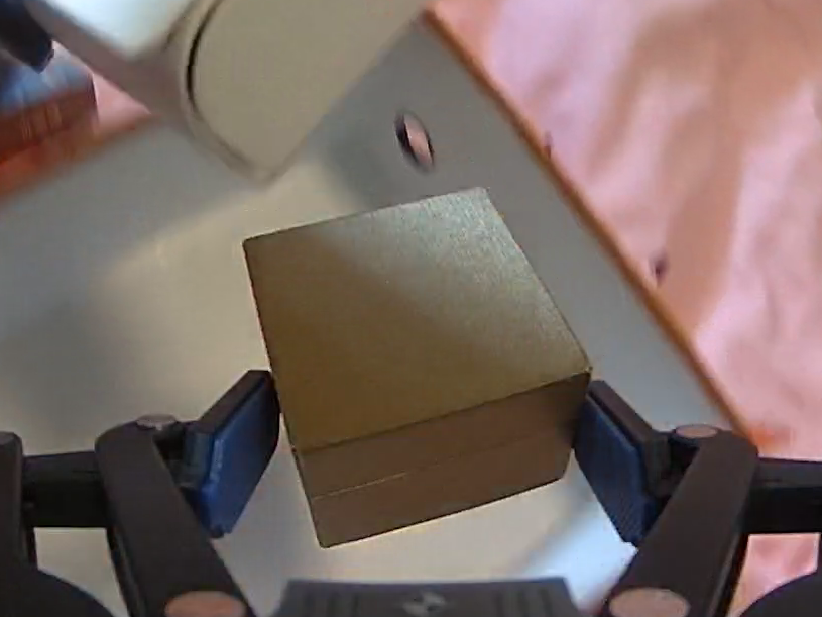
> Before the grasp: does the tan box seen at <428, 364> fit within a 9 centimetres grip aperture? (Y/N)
Y
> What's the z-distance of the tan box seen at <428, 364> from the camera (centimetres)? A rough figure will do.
12 centimetres
